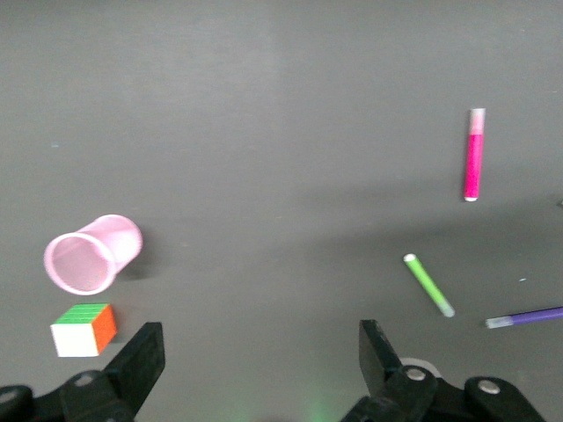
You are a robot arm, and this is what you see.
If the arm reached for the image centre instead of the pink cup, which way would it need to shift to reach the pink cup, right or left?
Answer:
left
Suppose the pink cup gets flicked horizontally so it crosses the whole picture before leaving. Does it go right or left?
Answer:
right
